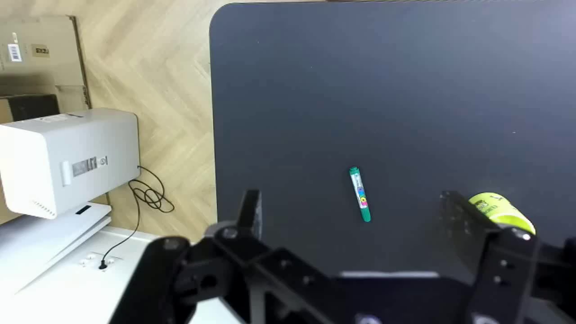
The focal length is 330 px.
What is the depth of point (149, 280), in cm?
9.2
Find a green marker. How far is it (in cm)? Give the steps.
Position in the image: (354, 172)
Endpoints: (353, 167), (367, 222)
Size in pixels = sqrt((367 - 353)^2 + (222 - 167)^2) = 57 px
True size: about 12.0 cm
Distance = focal length * true size / size in pixels = 330 * 12.0 / 57 = 69.5 cm
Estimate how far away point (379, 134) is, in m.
0.637
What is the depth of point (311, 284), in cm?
8.5
